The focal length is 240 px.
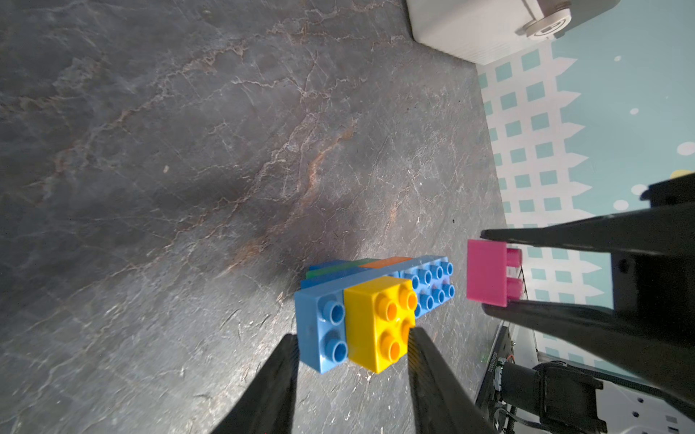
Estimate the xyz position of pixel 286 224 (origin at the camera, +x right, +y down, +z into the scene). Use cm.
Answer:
(-4.8, 1.0, 18.5)

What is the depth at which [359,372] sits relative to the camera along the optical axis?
8.80 inches

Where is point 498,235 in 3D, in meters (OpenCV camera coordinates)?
(0.081, 0.013, 0.132)

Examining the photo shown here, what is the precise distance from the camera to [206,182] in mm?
149

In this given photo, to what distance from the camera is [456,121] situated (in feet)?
1.409

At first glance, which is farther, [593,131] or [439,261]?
[593,131]

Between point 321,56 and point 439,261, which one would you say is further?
point 321,56

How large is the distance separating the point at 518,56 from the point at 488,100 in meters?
0.092

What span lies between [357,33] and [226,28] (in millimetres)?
145

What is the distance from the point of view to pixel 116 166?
0.122 m

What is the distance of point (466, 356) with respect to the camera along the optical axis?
38.3cm

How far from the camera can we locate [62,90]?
0.111 metres

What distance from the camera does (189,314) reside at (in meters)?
0.138

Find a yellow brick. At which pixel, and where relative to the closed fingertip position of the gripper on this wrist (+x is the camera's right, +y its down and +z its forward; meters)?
[376,322], offset (0.011, -0.005, 0.011)

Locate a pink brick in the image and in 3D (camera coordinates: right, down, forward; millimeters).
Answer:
(487, 275), at (74, 33, 132)

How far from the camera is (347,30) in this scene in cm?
24.9

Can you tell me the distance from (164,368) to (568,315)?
20.9cm

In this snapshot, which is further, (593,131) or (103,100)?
(593,131)

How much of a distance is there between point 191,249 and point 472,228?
434mm
